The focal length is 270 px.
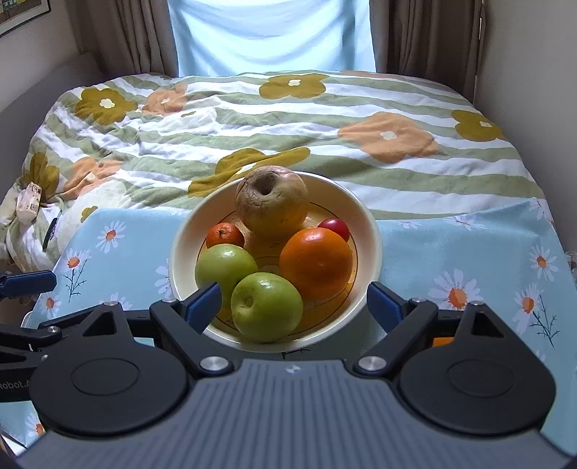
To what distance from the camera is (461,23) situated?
81.1cm

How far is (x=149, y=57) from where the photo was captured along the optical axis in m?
1.160

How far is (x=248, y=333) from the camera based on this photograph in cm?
18.1

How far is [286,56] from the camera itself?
49.54 inches

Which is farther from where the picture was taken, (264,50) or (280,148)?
(264,50)

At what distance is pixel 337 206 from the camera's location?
0.914 feet

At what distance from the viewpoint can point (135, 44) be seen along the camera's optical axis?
1053 millimetres

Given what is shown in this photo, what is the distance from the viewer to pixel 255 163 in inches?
25.24

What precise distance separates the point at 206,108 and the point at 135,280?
0.818 metres

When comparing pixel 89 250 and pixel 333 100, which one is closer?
pixel 89 250

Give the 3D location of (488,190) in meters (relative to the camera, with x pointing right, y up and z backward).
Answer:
(0.467, 0.075, -0.511)

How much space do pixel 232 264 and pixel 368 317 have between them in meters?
0.125

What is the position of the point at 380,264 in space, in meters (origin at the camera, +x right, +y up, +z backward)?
(0.075, -0.036, -0.217)

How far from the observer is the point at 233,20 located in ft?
3.674

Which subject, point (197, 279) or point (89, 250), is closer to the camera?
point (197, 279)

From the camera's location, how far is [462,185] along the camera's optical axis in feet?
1.791

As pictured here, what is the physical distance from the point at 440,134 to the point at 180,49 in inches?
57.23

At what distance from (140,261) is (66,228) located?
1.776 feet

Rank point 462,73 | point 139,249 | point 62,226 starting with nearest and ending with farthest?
point 139,249
point 62,226
point 462,73

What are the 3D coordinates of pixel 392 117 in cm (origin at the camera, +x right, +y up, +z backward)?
(31.7, 33.1, -75.8)

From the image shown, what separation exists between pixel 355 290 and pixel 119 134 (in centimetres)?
106.4

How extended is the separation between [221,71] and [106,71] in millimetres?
748

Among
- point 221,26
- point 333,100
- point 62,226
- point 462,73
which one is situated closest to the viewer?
point 62,226
